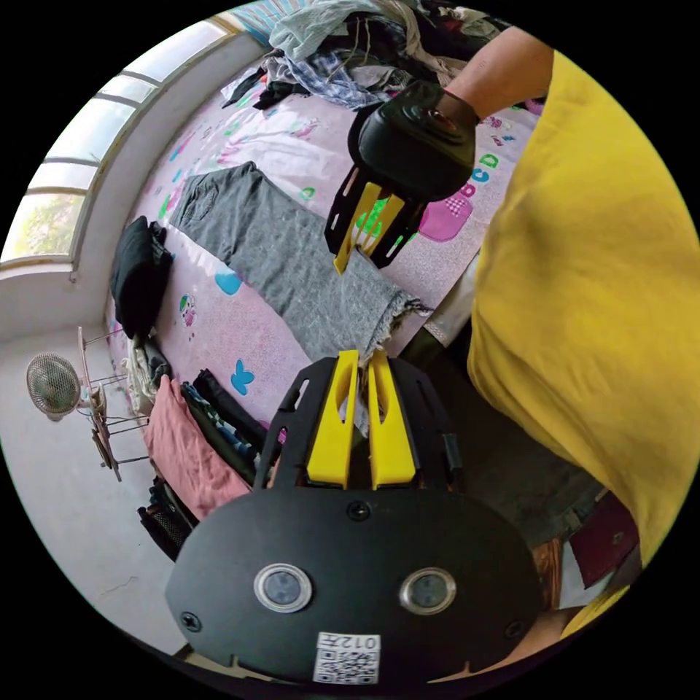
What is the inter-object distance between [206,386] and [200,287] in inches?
12.26

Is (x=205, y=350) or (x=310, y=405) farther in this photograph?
(x=205, y=350)

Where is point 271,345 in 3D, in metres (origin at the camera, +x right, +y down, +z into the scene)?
(-0.198, -0.023, 0.473)

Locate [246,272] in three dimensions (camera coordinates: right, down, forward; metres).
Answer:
(-0.272, -0.211, 0.457)

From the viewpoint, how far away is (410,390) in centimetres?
9.4

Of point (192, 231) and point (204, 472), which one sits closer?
point (204, 472)

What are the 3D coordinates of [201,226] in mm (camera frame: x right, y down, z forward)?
(-495, -419, 476)

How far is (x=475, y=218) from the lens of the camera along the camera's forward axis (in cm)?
30.3

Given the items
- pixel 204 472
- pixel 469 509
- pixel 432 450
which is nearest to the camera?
pixel 469 509

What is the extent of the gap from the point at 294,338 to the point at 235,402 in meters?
0.284

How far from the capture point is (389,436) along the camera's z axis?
7.4 centimetres

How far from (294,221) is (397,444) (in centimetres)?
48.6

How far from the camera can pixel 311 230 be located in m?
0.379

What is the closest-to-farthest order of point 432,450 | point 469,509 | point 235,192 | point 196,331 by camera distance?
1. point 469,509
2. point 432,450
3. point 235,192
4. point 196,331

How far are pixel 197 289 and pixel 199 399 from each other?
35.4 centimetres

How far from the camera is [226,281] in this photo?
49.2cm

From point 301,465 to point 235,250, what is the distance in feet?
1.929

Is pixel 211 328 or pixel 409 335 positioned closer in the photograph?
pixel 409 335

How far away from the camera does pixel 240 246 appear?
450 millimetres

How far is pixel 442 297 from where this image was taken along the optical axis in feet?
1.130

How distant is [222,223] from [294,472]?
27.20 inches

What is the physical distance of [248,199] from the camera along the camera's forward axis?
1.384 ft

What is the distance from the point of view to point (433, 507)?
0.151ft
